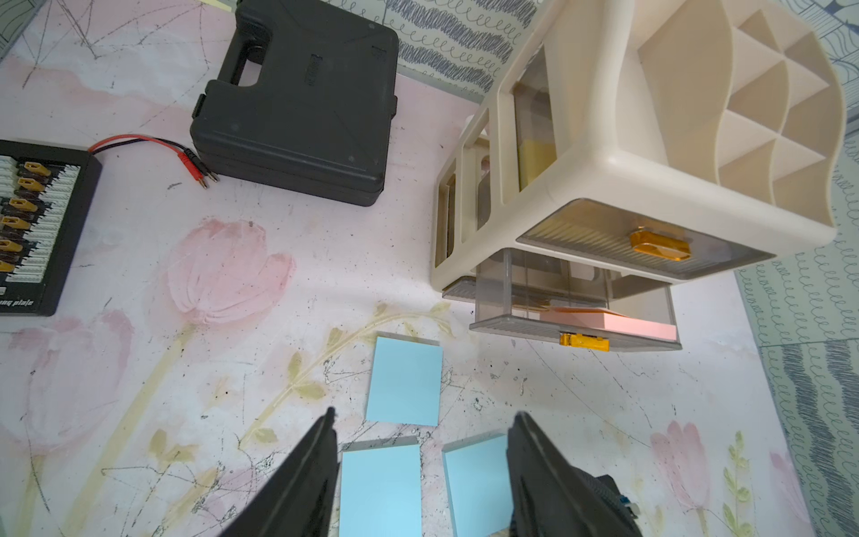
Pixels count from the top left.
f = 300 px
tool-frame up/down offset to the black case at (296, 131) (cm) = up 6
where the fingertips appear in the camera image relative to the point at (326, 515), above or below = above
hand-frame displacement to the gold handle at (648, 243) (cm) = right 15, then up 1, then forward 12
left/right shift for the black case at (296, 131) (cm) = left 13
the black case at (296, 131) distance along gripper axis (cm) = 27
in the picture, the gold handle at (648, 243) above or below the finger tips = above
